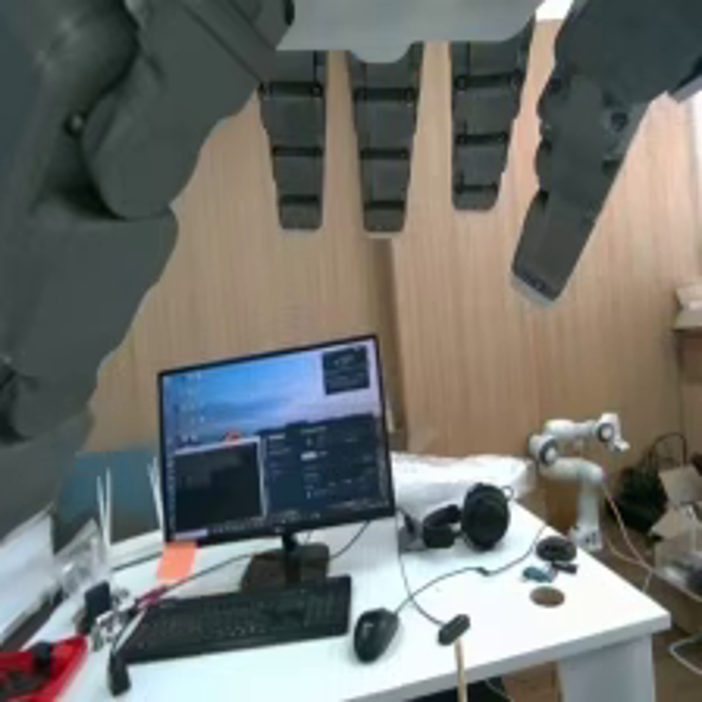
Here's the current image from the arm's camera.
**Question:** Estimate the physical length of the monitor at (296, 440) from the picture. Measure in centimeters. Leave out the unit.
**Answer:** 53.5

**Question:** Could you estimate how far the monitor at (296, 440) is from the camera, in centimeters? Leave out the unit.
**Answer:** 100.9

